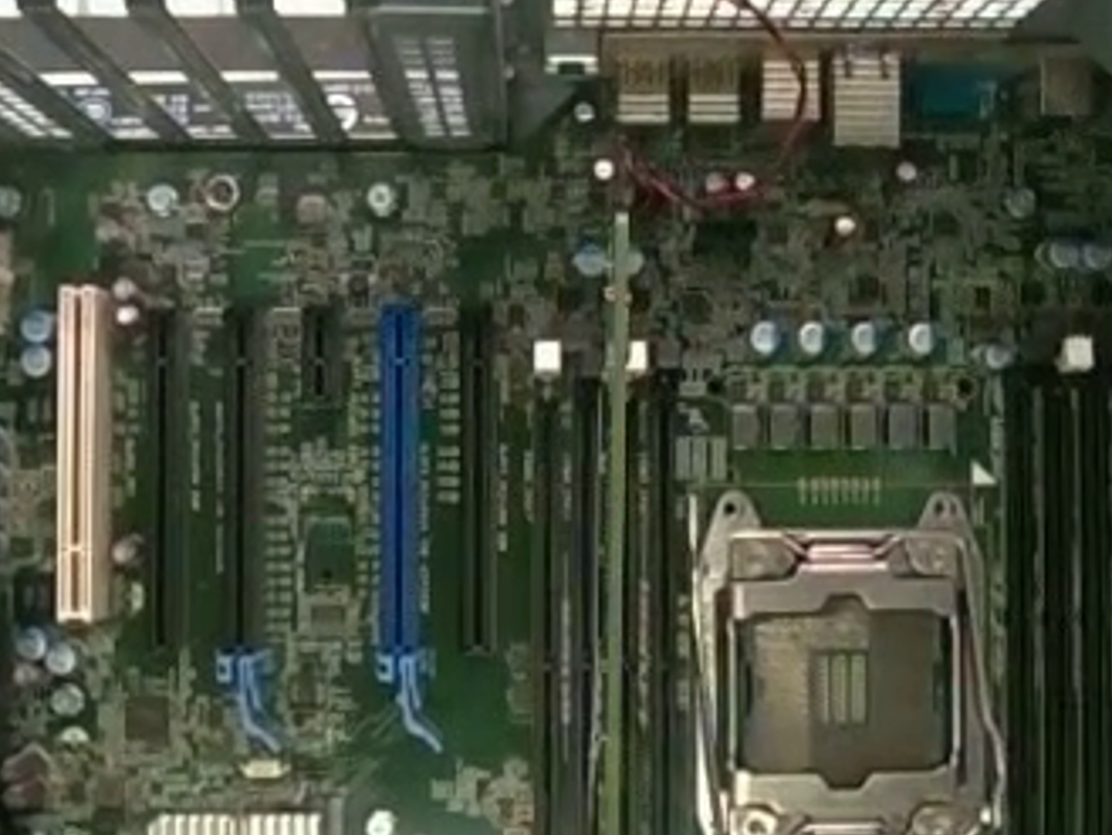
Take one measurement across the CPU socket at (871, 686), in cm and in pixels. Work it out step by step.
Real size ≈ 7.6 cm
Edge pixels: (697, 690), (984, 685)
Apparent size = sqrt((984 - 697)^2 + (690 - 685)^2) = 287 px
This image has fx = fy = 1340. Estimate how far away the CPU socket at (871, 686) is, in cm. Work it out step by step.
Depth = focal length * real size / apparent size = 1340 * 7.6 / 287 = 35.5 cm
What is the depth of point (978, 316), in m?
0.356
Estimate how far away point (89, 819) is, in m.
0.349
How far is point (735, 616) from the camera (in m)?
0.346
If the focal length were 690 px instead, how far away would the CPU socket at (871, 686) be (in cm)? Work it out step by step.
Depth = focal length * real size / apparent size = 690 * 7.6 / 287 = 18.3 cm
